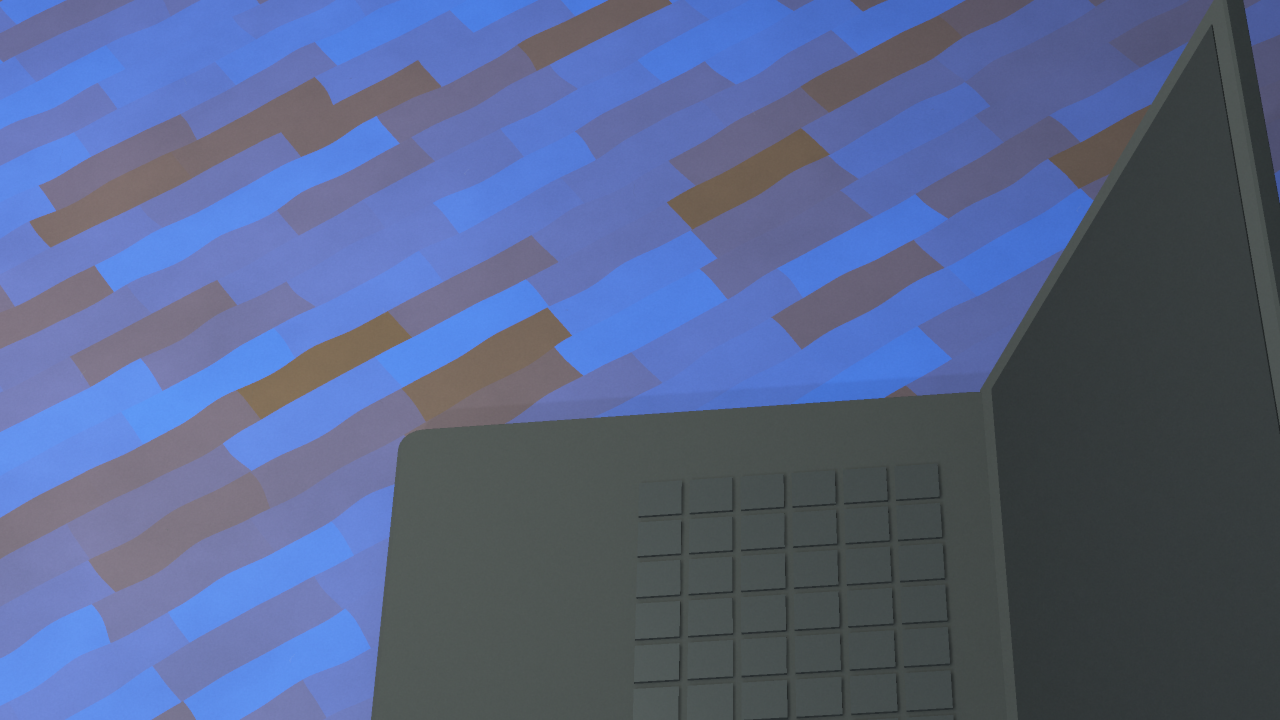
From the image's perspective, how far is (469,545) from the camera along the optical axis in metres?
1.105

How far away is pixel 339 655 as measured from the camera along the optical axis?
1.092m

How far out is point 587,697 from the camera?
105.0 cm

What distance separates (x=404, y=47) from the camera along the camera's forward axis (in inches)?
52.01

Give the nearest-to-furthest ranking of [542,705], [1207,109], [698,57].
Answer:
1. [1207,109]
2. [542,705]
3. [698,57]

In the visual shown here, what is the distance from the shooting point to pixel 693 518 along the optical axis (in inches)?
43.30

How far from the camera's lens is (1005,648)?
3.407 feet

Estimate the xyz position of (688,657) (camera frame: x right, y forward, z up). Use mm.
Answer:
(17, 1055, -105)

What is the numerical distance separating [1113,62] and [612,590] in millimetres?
344

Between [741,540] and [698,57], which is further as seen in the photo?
[698,57]

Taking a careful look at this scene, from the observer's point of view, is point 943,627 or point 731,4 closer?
point 943,627

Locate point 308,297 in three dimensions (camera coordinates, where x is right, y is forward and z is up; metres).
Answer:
(-0.136, 1.221, 0.026)

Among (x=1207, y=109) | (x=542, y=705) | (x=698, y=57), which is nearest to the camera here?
(x=1207, y=109)

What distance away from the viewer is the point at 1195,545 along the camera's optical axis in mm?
899

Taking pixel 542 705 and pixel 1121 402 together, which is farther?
pixel 542 705

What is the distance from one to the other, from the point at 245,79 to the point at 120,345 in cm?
16.2

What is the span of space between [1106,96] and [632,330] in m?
0.228

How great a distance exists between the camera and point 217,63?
1330 mm

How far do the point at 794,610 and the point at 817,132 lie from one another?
0.863ft

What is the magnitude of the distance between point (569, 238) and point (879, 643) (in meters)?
0.258

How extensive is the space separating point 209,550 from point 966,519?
28.7cm

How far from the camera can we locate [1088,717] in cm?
95.0

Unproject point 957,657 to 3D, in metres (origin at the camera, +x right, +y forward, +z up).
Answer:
(0.111, 1.042, -0.104)
